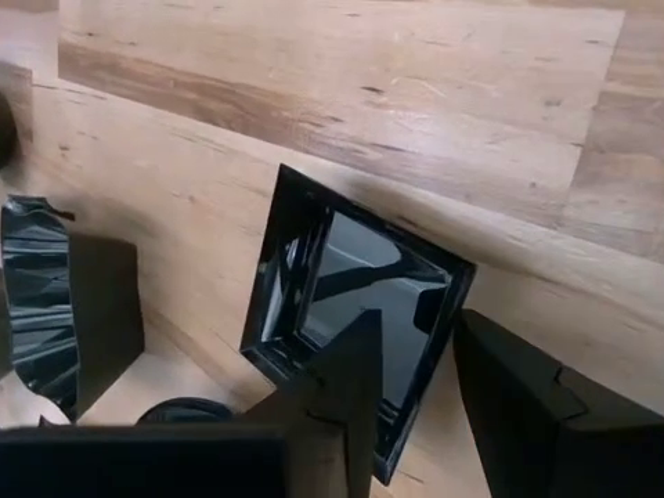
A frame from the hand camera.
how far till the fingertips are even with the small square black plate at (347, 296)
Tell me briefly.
Approximately 1.6 cm.
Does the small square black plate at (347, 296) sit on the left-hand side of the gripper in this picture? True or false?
True.
